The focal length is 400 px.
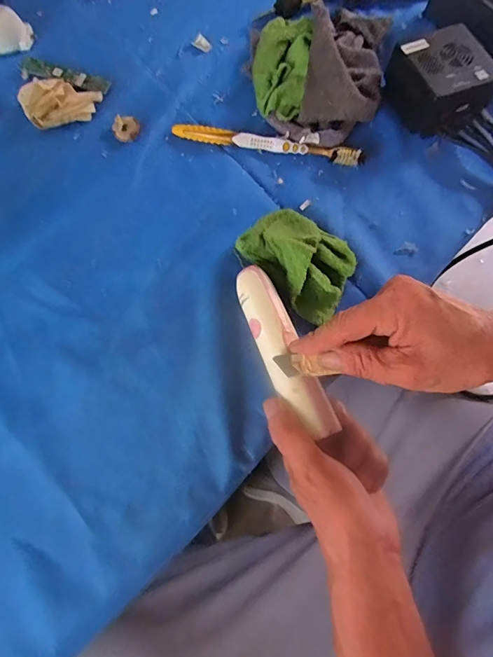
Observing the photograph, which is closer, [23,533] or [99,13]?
[23,533]

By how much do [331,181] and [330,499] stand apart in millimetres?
278

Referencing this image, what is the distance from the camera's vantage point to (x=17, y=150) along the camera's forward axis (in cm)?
39.0

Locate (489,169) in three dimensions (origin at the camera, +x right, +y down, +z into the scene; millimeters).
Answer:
(228, -149, 380)

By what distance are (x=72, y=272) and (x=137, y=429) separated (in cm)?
14.4

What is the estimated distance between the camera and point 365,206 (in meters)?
0.37

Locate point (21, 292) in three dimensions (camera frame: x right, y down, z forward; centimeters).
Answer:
(-18.7, -3.0, 33.6)

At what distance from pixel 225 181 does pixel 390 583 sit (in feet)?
1.12

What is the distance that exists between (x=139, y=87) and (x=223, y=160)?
12.9 cm

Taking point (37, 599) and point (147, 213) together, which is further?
point (147, 213)

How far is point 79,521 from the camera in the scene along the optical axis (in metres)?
0.29

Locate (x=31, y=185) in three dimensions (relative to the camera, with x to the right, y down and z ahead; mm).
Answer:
(-201, -134, 378)

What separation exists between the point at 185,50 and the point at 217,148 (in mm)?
135

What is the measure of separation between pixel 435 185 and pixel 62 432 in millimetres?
389

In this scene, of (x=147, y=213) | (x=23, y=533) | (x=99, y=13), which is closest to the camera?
(x=23, y=533)

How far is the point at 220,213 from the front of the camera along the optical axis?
363 mm

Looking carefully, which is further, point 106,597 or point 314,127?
point 314,127

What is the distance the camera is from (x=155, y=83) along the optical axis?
421 mm

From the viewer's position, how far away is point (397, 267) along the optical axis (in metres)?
0.35

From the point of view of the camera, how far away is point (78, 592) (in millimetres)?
276

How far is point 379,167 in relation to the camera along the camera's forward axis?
383 millimetres

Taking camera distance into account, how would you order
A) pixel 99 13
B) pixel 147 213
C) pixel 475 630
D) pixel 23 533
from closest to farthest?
pixel 475 630 → pixel 23 533 → pixel 147 213 → pixel 99 13

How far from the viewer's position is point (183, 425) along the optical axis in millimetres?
309
